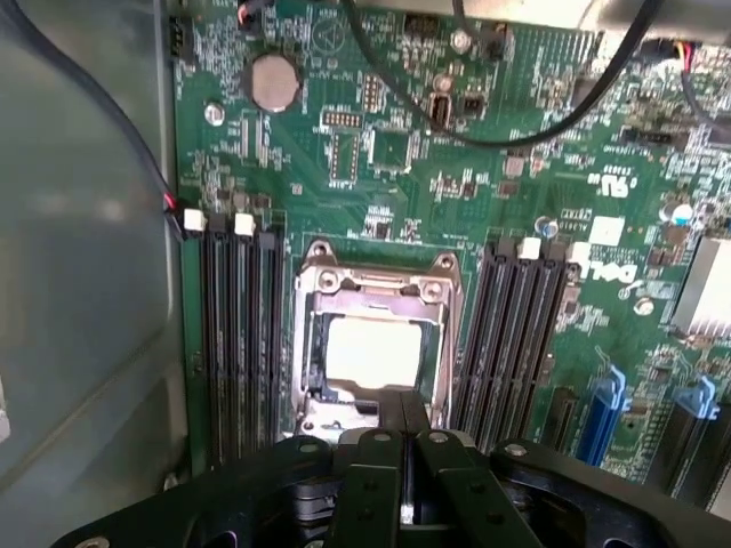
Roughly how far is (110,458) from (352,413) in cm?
10.5

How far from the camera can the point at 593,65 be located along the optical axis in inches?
6.81

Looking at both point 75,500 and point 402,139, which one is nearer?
point 75,500

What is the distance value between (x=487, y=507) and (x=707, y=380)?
0.189m

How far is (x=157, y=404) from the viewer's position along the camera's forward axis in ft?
0.678

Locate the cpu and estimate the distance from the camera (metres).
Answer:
(371, 348), 0.208 metres

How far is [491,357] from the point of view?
21.3 centimetres

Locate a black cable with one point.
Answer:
[539, 138]

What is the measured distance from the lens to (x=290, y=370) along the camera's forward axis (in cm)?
22.3

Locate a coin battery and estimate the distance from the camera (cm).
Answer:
[275, 83], 17.4 cm

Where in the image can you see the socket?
[377,275]

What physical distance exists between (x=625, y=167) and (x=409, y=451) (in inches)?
5.96

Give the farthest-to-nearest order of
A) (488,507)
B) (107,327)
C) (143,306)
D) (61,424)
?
(143,306) > (107,327) > (61,424) > (488,507)

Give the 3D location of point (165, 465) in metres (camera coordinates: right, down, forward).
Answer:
(-0.101, 0.095, 0.226)

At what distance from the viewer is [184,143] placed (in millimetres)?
188

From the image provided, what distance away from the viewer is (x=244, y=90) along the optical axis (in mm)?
176

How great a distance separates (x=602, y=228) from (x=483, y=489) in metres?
0.150

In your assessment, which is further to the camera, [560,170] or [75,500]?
[560,170]

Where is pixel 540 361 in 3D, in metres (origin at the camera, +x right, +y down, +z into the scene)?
(0.084, 0.039, 0.214)

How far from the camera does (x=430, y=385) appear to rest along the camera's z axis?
219mm

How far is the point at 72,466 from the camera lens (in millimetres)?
145
